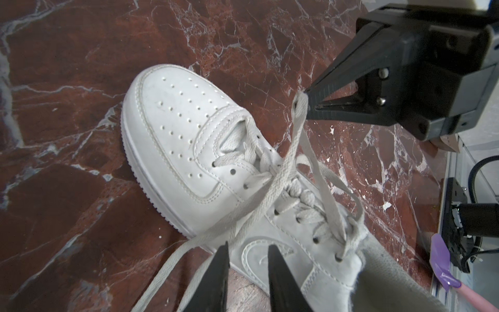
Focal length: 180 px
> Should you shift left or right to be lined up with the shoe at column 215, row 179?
From what I can see, left.
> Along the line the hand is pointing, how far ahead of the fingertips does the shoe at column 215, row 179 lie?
0.039 meters in the pointing direction.
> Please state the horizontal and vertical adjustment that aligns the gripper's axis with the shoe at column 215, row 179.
Move the gripper 0.021 meters left and 0.020 meters up.
